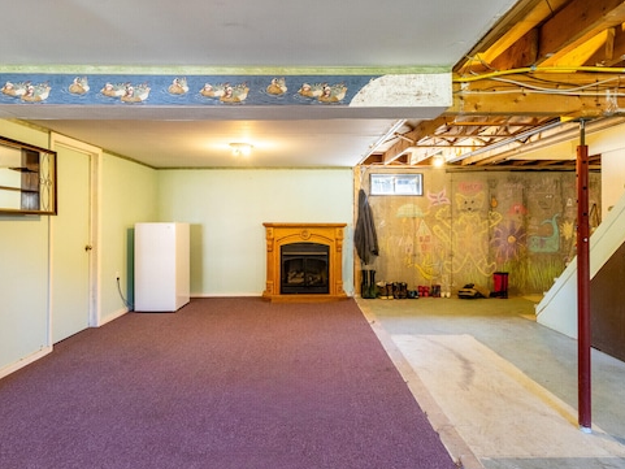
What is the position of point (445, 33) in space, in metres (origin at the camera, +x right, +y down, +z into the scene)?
(0.62, -0.95, 1.73)

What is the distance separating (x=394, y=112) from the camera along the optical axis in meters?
2.22

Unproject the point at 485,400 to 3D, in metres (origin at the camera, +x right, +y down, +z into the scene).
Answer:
(1.23, 1.19, 2.63)

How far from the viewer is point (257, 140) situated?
4.09m

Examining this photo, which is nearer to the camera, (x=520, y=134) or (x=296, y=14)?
(x=296, y=14)

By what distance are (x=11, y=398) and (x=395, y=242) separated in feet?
17.8

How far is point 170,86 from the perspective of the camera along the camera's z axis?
6.72 ft

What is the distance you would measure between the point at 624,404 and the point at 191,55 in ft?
11.8

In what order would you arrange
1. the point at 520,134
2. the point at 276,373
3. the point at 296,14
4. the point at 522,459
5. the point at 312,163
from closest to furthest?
1. the point at 296,14
2. the point at 522,459
3. the point at 276,373
4. the point at 520,134
5. the point at 312,163

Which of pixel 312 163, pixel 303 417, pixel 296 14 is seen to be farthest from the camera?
pixel 312 163

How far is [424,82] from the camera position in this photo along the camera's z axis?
2.09 m

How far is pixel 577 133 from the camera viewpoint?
385 cm

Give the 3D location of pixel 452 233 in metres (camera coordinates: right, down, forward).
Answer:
(2.48, -0.02, 6.51)

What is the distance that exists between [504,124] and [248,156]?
10.2 ft

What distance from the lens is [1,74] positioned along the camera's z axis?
2.03 meters

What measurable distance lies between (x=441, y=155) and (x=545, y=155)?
59.3 inches

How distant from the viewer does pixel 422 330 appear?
4322mm

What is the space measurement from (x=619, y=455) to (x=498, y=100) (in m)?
2.11

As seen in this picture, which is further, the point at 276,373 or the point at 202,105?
the point at 276,373

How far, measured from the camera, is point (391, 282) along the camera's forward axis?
21.2 feet

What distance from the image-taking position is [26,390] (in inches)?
108

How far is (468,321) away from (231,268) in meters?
3.70

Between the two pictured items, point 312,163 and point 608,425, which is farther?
point 312,163
